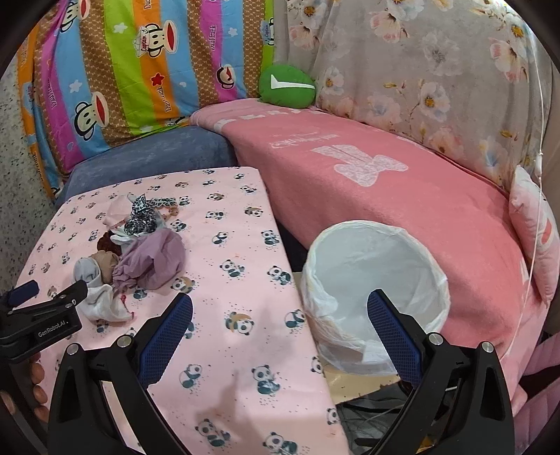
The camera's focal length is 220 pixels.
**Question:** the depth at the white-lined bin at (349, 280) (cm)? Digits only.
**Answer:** 45.7

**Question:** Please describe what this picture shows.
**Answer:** The picture shows a room in which black gripper fingers are positioned before a patterned pink surface holding a pile of small fabric items, with a white-lined bin, a long pink-covered piece of furniture and colourful curtains beyond.

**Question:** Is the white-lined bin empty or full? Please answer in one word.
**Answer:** Empty

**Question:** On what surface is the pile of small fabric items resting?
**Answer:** The items are resting on a pale pink sheet with a repeating printed pattern.

